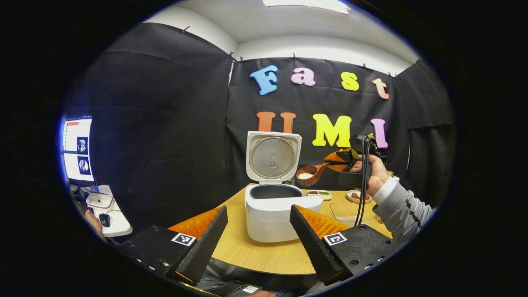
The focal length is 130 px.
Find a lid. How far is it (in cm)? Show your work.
Location: (274, 147)
Edge pixels: (246, 156), (298, 159)
Size in pixels = √((298 − 246)² + (159 − 156)²) = 52 px
Real size ≈ 22.1 cm
Depth = focal length × real size ÷ size in pixels = 130 × 22.1 ÷ 52 = 55.2 cm
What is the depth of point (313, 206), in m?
0.302
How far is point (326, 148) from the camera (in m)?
1.025
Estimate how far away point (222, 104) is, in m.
1.056
